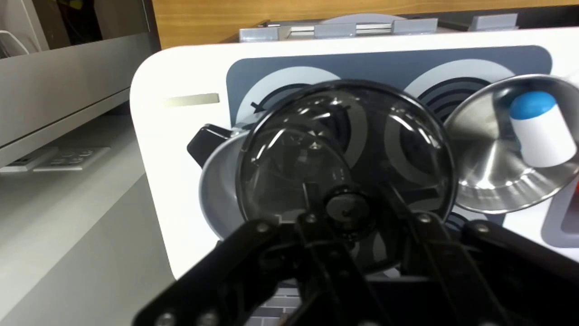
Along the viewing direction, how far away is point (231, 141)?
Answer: Looks like 9.7 in.
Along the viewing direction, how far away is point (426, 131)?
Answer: Looks like 6.2 in.
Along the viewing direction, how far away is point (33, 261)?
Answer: Looks like 18.4 in.
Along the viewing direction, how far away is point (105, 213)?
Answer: Looks like 22.9 in.
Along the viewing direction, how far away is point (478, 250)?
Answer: Looks like 4.5 in.
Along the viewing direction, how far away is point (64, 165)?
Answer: Looks like 29.1 in.
